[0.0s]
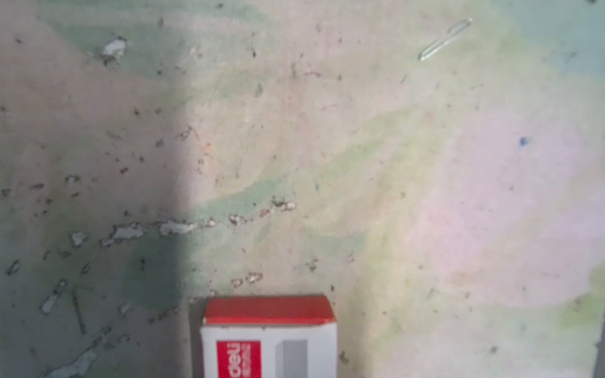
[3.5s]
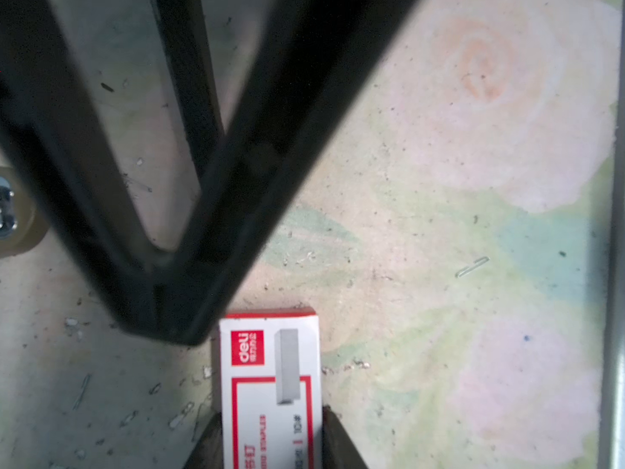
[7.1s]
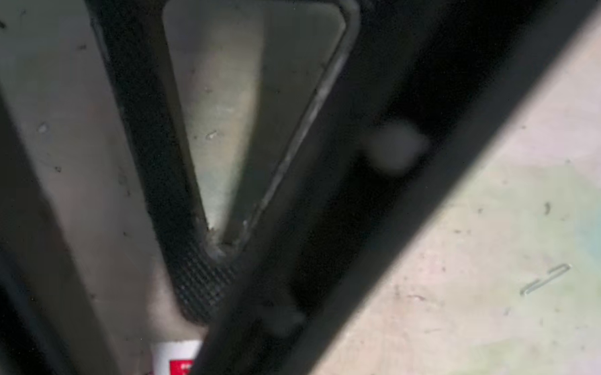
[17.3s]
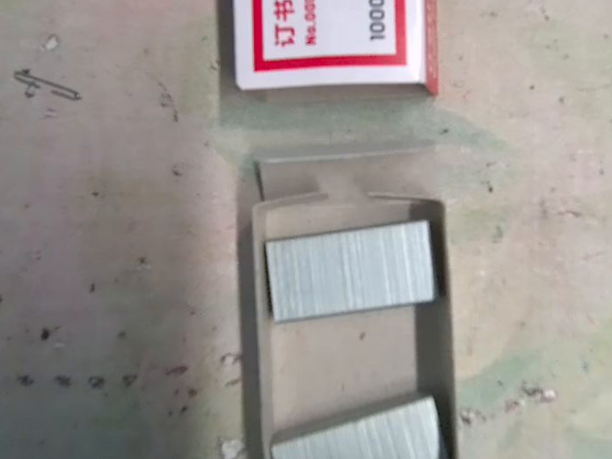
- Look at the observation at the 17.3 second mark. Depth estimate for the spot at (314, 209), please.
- 10.3 cm
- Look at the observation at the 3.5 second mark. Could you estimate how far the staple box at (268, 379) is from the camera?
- 8.4 cm
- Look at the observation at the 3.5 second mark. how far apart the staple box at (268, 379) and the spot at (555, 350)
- 9.9 cm
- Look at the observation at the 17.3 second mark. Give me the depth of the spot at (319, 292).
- 9.7 cm
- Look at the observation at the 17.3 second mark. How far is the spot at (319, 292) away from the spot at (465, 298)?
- 2.5 cm
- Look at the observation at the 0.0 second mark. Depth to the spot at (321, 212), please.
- 8.9 cm
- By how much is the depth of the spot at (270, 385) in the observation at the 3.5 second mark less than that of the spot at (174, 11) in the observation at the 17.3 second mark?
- 2.4 cm
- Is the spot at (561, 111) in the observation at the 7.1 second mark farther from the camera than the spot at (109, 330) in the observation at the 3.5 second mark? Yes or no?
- Yes
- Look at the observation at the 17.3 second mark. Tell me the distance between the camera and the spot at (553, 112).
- 9.9 cm
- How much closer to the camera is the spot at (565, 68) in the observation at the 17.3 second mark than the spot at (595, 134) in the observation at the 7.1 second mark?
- 2.4 cm
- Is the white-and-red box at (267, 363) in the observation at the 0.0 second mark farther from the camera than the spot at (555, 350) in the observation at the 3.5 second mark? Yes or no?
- No
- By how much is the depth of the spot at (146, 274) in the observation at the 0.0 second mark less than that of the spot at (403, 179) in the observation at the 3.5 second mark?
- 2.3 cm
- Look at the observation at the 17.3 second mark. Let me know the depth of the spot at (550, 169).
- 9.9 cm
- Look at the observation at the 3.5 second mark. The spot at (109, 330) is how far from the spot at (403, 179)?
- 11.6 cm
